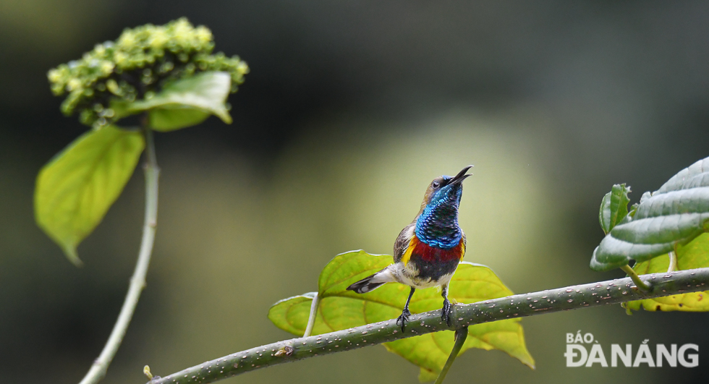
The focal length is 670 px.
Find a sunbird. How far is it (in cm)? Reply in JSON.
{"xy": [427, 246], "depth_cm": 33.1}
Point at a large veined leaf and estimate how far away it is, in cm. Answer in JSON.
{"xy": [392, 306], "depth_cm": 38.1}
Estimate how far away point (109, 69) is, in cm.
48.1
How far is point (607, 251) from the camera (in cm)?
26.1
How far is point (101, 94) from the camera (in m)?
0.50
